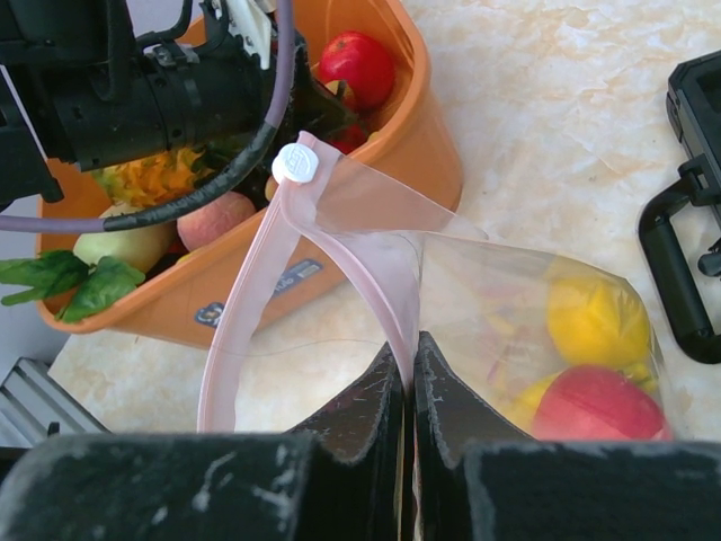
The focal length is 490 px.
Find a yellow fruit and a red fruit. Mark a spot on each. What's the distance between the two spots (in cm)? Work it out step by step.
Yellow fruit: pixel (143, 183), depth: about 43.9 cm
Red fruit: pixel (355, 56), depth: about 49.1 cm
Difference across the image: about 23.0 cm
Depth difference = 49.1 - 43.9 = 5.2 cm
Straight-line distance = sqrt(difference across the image^2 + depth difference^2) = sqrt(23.0^2 + 5.2^2) = 23.6 cm
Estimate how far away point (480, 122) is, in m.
0.514
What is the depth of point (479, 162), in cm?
49.6
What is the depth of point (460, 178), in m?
0.475
